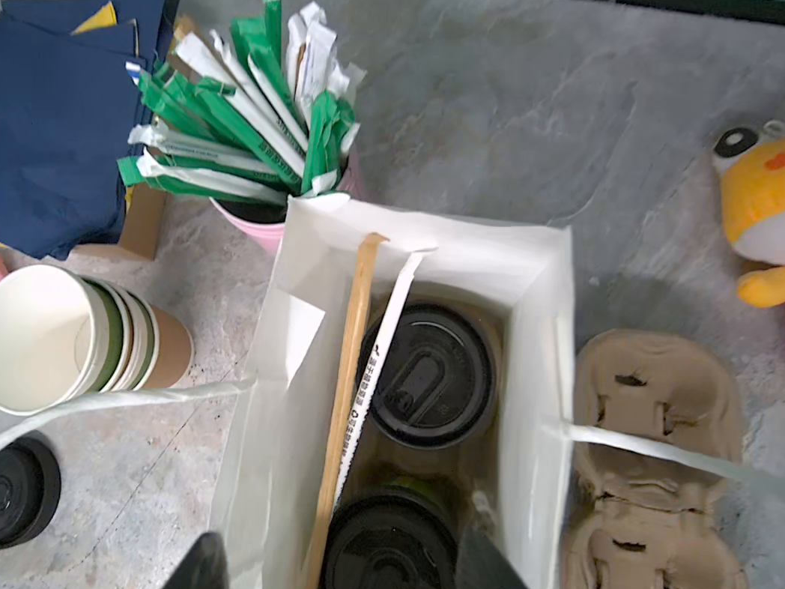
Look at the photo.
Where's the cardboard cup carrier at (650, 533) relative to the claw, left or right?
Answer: right
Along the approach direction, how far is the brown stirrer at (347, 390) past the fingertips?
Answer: approx. 5.5in
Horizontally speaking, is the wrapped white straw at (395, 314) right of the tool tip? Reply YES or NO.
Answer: YES
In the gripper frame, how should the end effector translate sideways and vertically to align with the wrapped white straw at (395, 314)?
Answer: 1.2in right, 1.6in down
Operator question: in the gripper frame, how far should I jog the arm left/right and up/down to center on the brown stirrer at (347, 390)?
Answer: 0.3in right, 3.0in down
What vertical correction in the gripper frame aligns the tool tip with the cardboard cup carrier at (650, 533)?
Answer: 8.7in down
